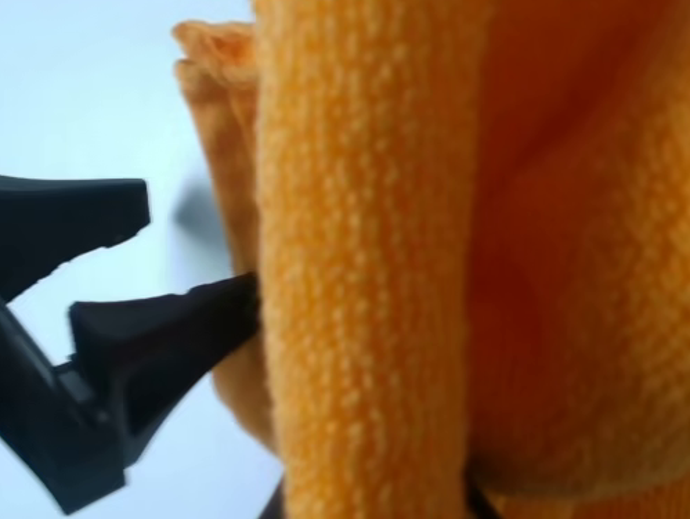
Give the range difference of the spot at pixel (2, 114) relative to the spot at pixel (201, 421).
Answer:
About 113 mm.
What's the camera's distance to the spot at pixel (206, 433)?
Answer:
About 336 mm.
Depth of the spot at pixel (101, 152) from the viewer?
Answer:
About 377 mm.
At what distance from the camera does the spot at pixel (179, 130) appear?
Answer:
About 332 mm.
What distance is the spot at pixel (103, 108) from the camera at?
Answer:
About 373 mm.
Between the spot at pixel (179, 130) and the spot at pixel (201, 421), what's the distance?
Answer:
About 117 mm.
